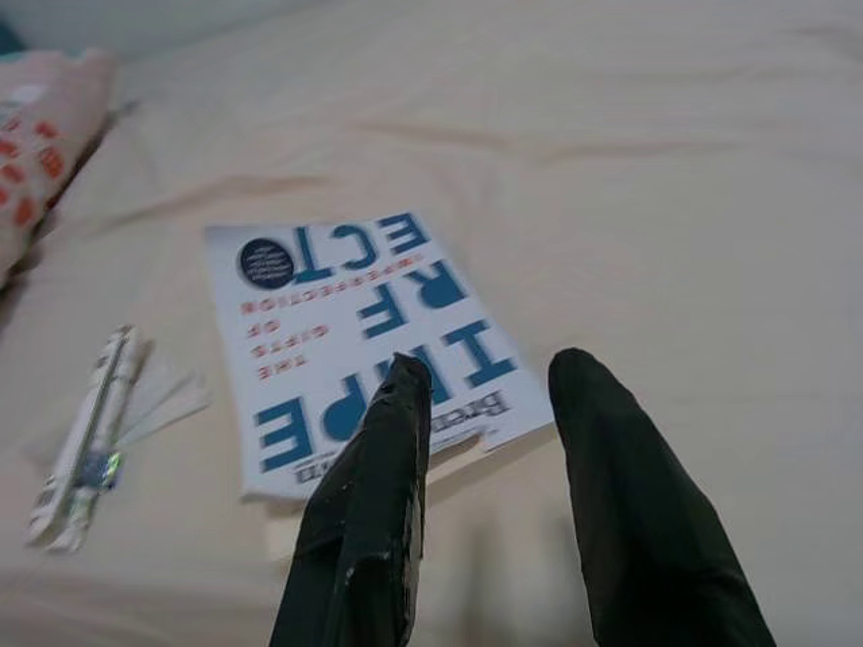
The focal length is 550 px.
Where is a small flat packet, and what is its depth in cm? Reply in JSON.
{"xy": [88, 437], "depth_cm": 33.6}
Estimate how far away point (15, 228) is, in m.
0.538
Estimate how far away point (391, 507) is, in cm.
6.5
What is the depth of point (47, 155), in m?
0.613
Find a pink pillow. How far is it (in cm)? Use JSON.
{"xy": [42, 128], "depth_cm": 62.2}
